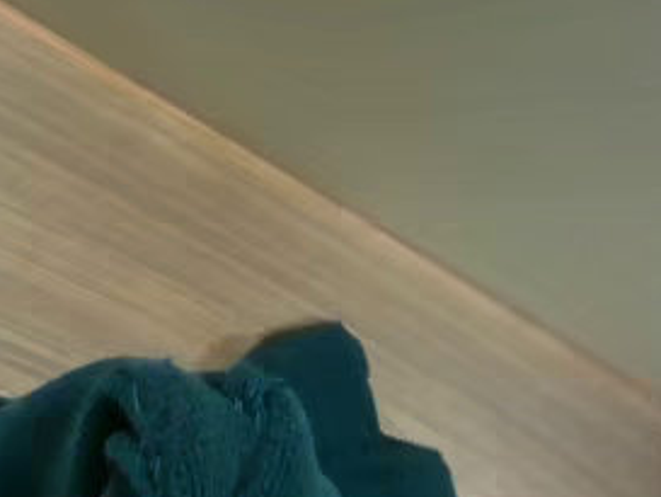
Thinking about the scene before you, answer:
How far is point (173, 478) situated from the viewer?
78 millimetres

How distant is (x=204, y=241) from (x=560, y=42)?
25.3cm

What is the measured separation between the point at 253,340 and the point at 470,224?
0.638 feet

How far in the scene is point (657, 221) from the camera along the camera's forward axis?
1.874 ft

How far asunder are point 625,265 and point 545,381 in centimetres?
12.3

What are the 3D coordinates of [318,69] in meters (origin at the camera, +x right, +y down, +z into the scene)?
(-0.009, -0.118, 0.517)

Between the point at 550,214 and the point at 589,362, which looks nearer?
the point at 550,214

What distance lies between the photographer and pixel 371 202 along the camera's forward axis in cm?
61.8

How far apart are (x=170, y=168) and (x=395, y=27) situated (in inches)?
7.17

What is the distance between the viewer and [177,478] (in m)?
0.078

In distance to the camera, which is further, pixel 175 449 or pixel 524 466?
pixel 524 466

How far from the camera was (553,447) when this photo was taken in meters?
0.655

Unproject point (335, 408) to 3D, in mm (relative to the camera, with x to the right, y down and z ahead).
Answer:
(1, 104, 531)

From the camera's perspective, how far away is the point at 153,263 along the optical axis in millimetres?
507

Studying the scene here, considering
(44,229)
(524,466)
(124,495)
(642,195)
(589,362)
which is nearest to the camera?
(124,495)

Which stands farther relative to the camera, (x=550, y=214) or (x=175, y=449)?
(x=550, y=214)

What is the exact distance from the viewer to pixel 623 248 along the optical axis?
60.2 cm

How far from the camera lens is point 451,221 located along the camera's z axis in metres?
0.618

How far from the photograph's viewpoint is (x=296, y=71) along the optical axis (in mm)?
521

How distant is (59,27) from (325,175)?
0.740 ft

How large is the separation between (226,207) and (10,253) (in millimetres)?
164

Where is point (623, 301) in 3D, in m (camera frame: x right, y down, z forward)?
(0.219, 0.039, 0.654)

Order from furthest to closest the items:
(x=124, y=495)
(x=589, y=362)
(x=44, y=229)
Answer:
1. (x=589, y=362)
2. (x=44, y=229)
3. (x=124, y=495)
